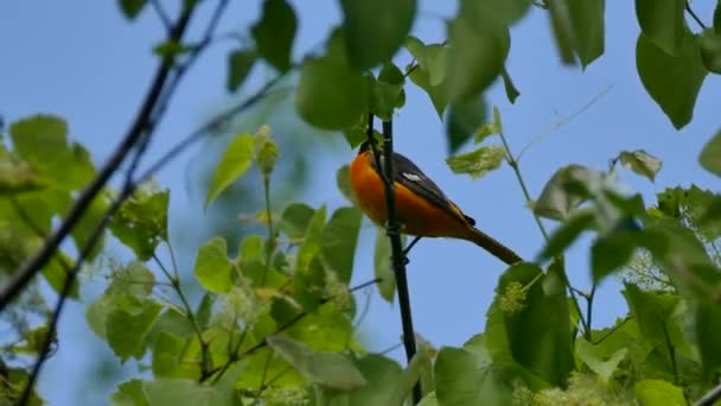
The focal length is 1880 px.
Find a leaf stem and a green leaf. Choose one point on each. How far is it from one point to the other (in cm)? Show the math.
Leaf stem: pixel (541, 223), depth ≈ 154.5 cm
Green leaf: pixel (531, 323), depth ≈ 146.4 cm
Offset in the image plane ≈ 7.8 cm
Depth offset = 154.5 - 146.4 = 8.1 cm
Distance = √(offset in the image plane² + depth offset²) = √(7.8² + 8.1²) = 11.2 cm
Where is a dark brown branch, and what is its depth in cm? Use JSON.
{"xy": [279, 330], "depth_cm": 127.9}
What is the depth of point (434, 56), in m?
1.40
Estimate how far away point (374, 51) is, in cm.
110.4
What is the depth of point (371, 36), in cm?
111.2
